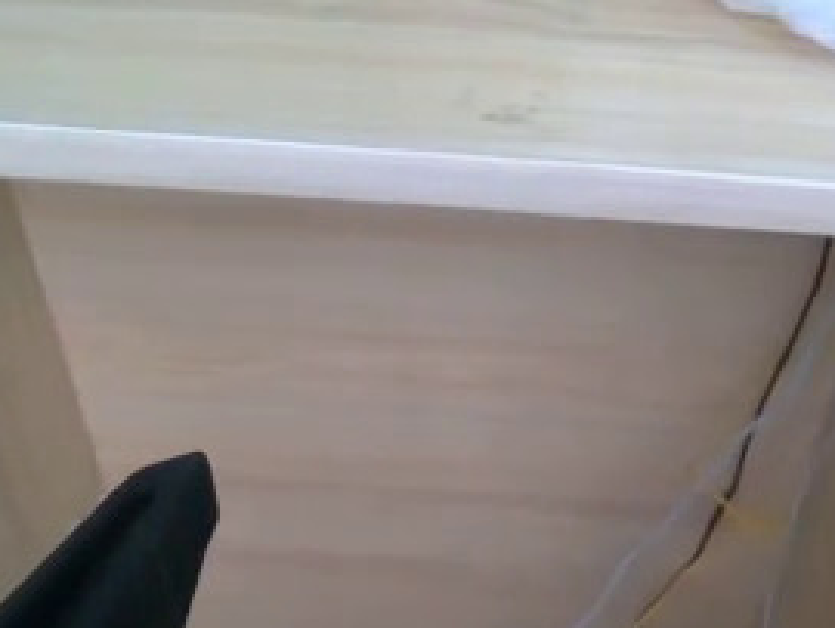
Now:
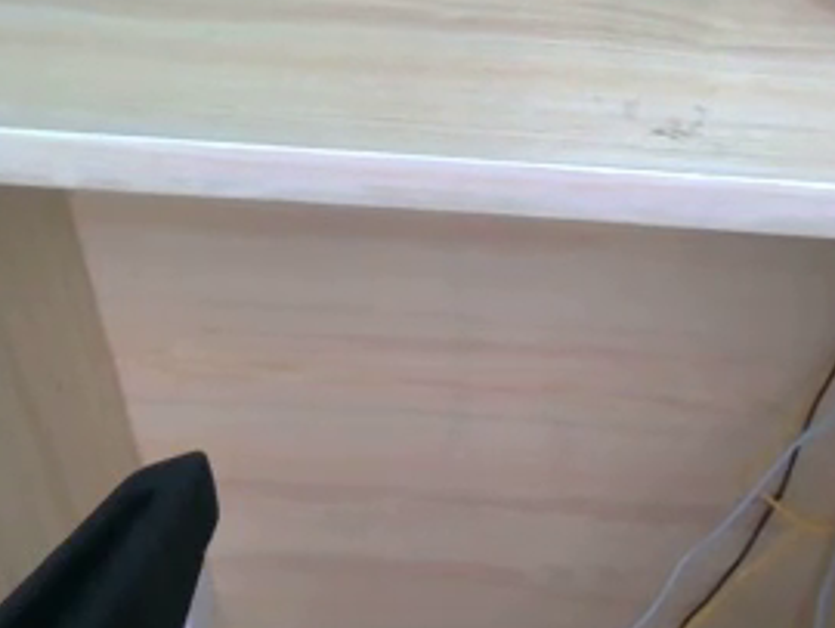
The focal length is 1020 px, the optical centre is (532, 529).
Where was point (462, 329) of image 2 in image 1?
[407, 323]
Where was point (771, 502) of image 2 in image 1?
[721, 499]
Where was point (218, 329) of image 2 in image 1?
[164, 322]
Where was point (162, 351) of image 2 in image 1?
[109, 344]
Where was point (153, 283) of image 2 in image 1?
[97, 275]
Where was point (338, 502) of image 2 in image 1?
[290, 496]
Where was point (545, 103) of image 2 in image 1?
[393, 88]
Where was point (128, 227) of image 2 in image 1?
[70, 220]
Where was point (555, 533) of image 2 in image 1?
[507, 528]
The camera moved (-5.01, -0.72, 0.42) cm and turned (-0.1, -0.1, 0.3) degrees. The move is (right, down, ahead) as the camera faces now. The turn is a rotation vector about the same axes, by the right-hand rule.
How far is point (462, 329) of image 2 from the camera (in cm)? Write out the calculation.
In image 1: (407, 323)
Lens distortion: small
Without the rotation = (407, 323) rotated by (0.1, 0.1, -0.3) degrees = (408, 322)
Parallax in x = 408 - 462 = -54 px
Pixels from centre = 408 - 532 = -124 px
Depth = (focal length * move right - pixels from centre * move ahead) / parallax = (1020 * (-5.01) - (-124) * 0.42) / (-54) = (-5110.2 - (-52.08)) / (-54) = -5058.12 / (-54) = 93.7 cm
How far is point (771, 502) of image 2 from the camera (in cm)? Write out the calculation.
In image 1: (721, 499)
Lens distortion: small
Without the rotation = (721, 499) rotated by (0.1, 0.1, -0.3) degrees = (723, 496)
Parallax in x = 723 - 771 = -48 px
Pixels from centre = 723 - 532 = 191 px
Depth = (focal length * move right - pixels from centre * move ahead) / parallax = (1020 * (-5.01) - 191 * 0.42) / (-48) = (-5110.2 - 80.22) / (-48) = -5190.42 / (-48) = 108.1 cm
